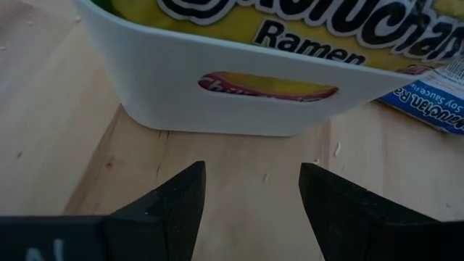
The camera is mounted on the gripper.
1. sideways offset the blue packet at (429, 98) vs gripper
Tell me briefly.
About 0.150 metres right, I think.
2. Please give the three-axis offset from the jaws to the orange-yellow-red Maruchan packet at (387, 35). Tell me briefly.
0.034 metres right, 0.059 metres up and 0.025 metres back.
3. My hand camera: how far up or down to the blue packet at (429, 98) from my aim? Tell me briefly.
A correction of 0.016 metres up.
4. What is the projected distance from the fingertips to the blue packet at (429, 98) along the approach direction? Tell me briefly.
The blue packet at (429, 98): 0.093 metres.
